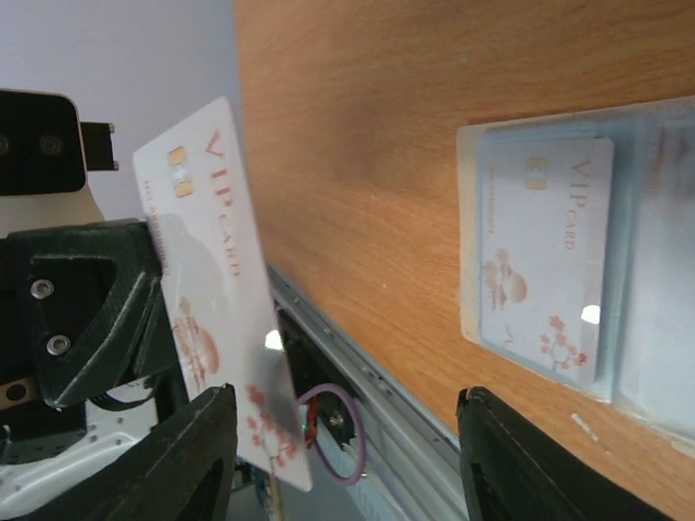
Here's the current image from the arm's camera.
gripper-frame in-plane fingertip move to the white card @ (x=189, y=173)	37 millimetres to the left and 46 millimetres up
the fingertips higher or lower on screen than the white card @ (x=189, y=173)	lower
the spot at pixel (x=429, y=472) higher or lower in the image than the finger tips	lower
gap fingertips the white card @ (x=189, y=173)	65 millimetres
